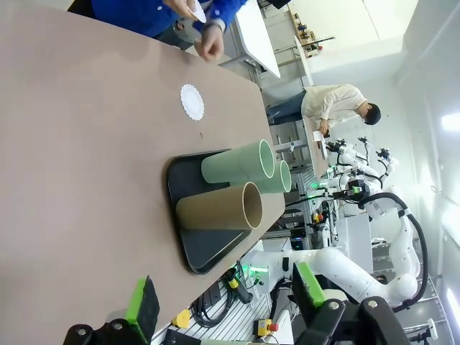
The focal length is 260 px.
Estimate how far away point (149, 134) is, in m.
0.488
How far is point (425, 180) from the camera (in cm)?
381.4
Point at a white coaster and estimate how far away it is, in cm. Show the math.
Location: (192, 101)
Opposite edges: (184, 84), (199, 119)
Apparent size = √((199 - 184)² + (119 - 84)²) = 38 px
Real size ≈ 9.8 cm
Depth = focal length · real size / apparent size = 260 · 9.8 / 38 = 67.1 cm
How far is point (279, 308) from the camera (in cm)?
117.9
